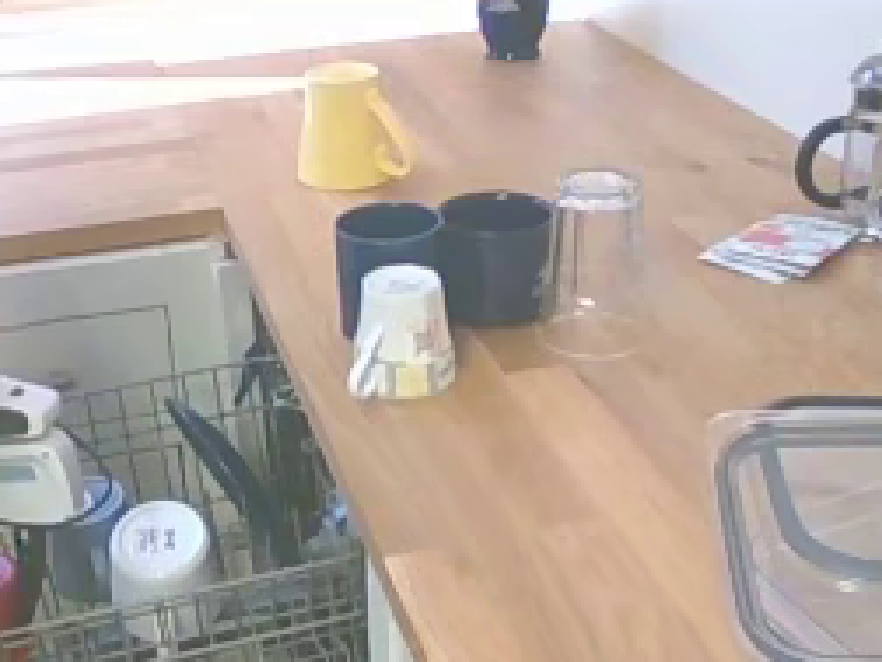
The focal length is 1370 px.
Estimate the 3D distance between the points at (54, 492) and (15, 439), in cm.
5.3
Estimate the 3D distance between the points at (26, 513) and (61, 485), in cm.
4.0
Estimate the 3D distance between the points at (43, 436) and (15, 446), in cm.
2.3
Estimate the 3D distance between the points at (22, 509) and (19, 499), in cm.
0.9
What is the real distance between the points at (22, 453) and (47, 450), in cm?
2.2
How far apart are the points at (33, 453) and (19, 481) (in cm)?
2.9
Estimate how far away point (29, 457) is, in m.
1.086
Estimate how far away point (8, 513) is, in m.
1.097
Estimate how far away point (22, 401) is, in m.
1.083
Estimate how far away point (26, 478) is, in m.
1.091
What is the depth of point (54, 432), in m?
1.098
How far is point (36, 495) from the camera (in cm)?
109.2
